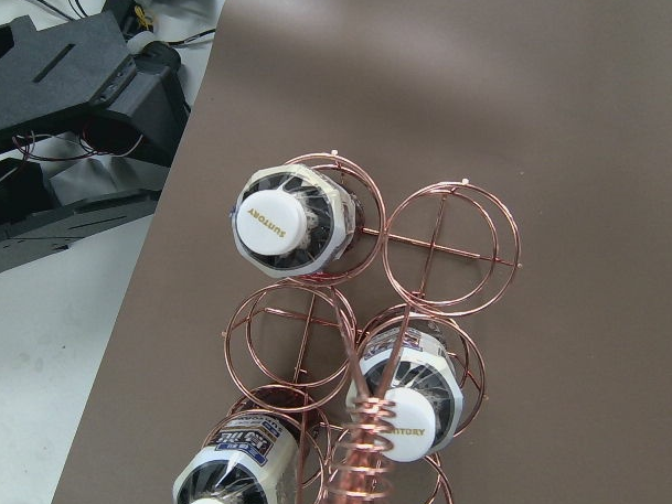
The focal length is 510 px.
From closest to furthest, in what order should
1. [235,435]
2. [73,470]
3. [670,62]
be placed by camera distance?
[235,435], [670,62], [73,470]

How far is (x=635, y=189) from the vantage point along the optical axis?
0.43 metres

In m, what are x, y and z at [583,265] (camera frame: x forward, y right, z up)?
(0.436, 0.209, -0.011)

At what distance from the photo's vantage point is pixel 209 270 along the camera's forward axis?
1.493 feet

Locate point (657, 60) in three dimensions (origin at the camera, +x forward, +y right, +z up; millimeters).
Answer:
(426, 265, 159)

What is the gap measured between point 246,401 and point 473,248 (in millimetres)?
238

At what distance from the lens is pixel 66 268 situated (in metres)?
0.56

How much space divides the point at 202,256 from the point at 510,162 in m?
0.28

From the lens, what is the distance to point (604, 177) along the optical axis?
432 mm

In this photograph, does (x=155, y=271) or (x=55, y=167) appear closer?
(x=155, y=271)

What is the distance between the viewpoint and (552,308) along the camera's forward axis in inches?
17.31

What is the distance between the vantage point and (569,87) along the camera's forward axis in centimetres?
43.1

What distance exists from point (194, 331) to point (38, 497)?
0.32 meters

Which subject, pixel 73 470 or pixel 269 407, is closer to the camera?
pixel 269 407

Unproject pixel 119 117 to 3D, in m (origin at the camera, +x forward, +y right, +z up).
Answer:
(0.414, -0.175, 0.109)

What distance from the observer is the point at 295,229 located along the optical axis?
23.4 cm

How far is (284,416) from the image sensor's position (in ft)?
1.18

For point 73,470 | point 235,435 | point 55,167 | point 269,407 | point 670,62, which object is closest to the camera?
point 235,435

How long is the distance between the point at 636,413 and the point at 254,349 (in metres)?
0.33

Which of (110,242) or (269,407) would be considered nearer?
(269,407)

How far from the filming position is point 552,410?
44.3 centimetres

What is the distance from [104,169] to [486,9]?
0.41m

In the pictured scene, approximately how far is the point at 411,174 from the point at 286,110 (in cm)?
12.1
